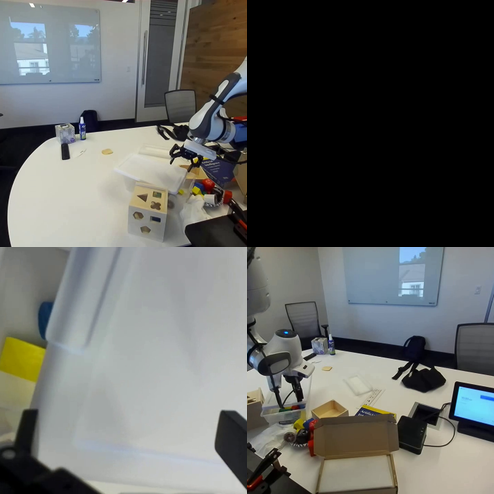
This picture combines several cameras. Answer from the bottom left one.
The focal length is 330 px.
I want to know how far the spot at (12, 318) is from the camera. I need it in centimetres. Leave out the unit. 25.5
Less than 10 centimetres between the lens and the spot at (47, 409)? No
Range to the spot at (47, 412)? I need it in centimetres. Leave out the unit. 14.8
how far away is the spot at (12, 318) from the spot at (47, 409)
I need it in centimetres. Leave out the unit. 13.4
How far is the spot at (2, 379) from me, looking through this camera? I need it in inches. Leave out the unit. 9.8
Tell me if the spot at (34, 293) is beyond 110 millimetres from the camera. Yes
